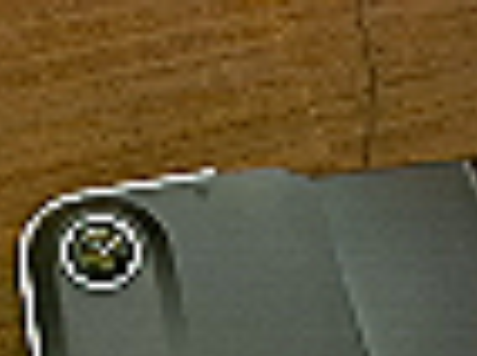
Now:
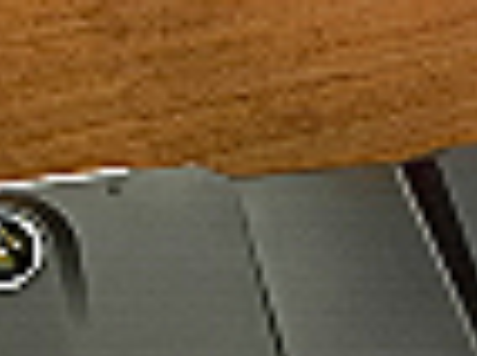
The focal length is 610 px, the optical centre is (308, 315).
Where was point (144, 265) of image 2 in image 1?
[233, 266]
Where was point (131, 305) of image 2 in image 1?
[222, 305]
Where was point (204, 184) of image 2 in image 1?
[285, 185]
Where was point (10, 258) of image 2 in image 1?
[109, 259]
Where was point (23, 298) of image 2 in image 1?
[123, 298]
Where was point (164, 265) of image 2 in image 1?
[252, 266]
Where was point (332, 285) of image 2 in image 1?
[410, 283]
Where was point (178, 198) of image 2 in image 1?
[262, 200]
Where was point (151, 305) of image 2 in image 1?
[241, 305]
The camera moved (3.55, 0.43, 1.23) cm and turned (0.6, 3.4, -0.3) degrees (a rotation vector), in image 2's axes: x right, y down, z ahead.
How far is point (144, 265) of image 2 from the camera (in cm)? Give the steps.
In image 1: (233, 266)
Lens distortion: small
Without the rotation = (233, 266) rotated by (-0.6, -3.4, 0.3) degrees = (196, 272)
Disparity in x = 196 - 144 = 52 px
Pixels from centre = 196 - 308 = -112 px
Depth = (focal length × move right - pixels from centre × move ahead) / disparity = (610 × 3.55 - (-112) × 1.23) / 52 = (2165.5 - (-137.76)) / 52 = 2303.26 / 52 = 44.3 cm
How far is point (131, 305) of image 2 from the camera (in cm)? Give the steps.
In image 1: (222, 305)
Lens distortion: small
Without the rotation = (222, 305) rotated by (-0.6, -3.4, 0.3) degrees = (185, 311)
Disparity in x = 185 - 131 = 54 px
Pixels from centre = 185 - 308 = -123 px
Depth = (focal length × move right - pixels from centre × move ahead) / disparity = (610 × 3.55 - (-123) × 1.23) / 54 = (2165.5 - (-151.29)) / 54 = 2316.79 / 54 = 42.9 cm
